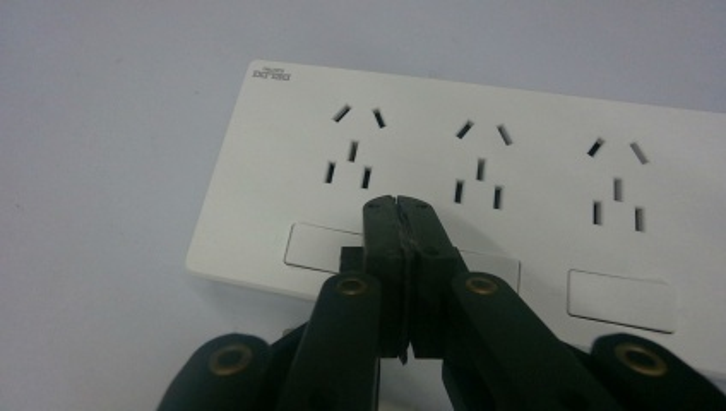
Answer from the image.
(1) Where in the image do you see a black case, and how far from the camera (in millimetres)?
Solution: No black case in this image.
